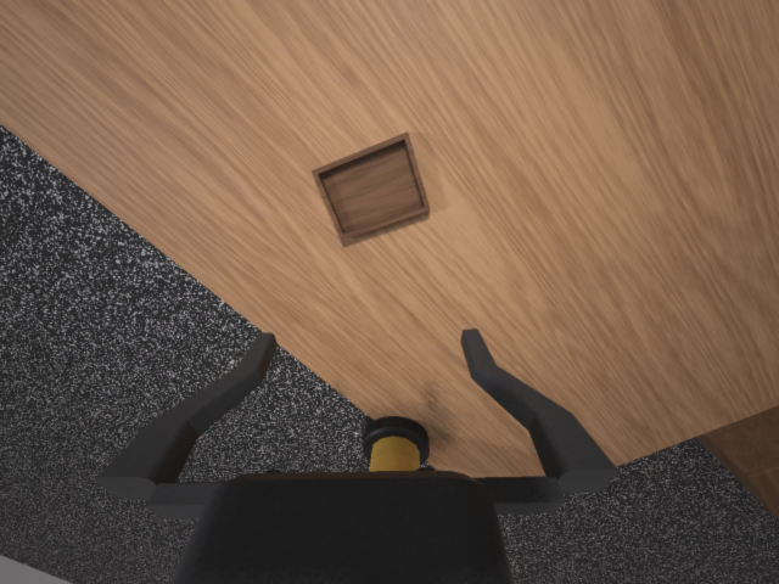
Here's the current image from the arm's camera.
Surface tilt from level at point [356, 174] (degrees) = 0
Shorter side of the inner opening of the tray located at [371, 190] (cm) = 5
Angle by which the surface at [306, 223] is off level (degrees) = 0
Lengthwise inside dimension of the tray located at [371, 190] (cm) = 8
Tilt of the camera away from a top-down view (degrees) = 26
